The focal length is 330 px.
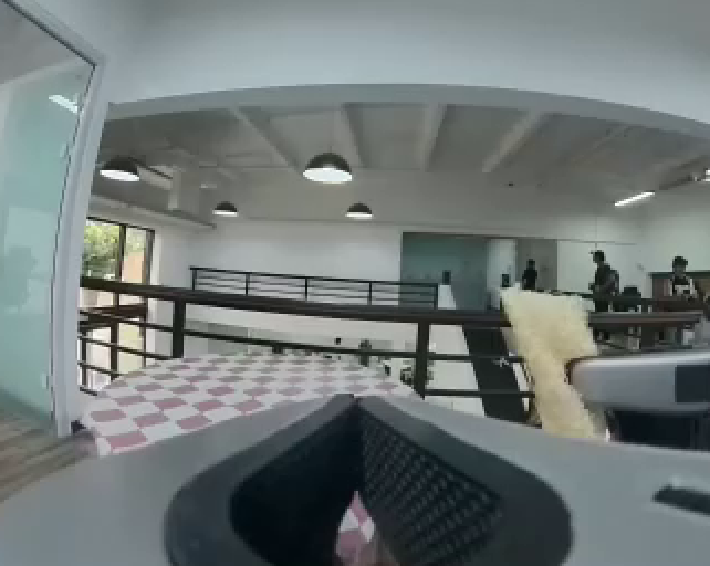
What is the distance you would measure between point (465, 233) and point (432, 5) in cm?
560.7

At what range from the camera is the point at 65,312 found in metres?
1.666

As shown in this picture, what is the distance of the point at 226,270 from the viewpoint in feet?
24.738

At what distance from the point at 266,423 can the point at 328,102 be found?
6.485 ft

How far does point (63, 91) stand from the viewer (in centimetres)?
153.5

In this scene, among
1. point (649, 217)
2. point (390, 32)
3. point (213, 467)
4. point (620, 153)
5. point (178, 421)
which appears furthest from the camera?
point (649, 217)

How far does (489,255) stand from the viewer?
684.8 centimetres

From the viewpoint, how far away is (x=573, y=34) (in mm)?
1407

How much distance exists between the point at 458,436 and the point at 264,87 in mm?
1980

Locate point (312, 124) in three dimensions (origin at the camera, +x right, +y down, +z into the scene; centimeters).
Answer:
(-69.1, -255.9, 498.7)

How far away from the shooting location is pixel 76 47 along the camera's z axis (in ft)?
4.362

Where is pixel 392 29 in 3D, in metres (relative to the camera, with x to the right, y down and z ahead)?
(0.213, -1.401, 1.526)

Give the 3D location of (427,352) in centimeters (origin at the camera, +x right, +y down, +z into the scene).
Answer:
(36.2, 35.2, 164.5)

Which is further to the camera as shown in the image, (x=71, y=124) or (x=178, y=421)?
(x=71, y=124)

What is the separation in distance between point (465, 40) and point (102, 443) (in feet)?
7.306

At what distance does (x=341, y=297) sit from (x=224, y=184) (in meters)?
3.593

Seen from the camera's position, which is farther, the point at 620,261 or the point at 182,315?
the point at 620,261

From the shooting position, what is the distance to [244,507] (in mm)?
67

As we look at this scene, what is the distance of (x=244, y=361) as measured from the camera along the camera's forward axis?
136.5 centimetres

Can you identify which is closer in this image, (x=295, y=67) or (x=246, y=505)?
(x=246, y=505)

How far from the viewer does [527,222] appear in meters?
6.466

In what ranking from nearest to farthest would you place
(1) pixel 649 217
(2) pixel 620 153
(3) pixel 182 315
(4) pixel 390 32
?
1. (4) pixel 390 32
2. (3) pixel 182 315
3. (2) pixel 620 153
4. (1) pixel 649 217

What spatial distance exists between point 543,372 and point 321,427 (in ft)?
0.419
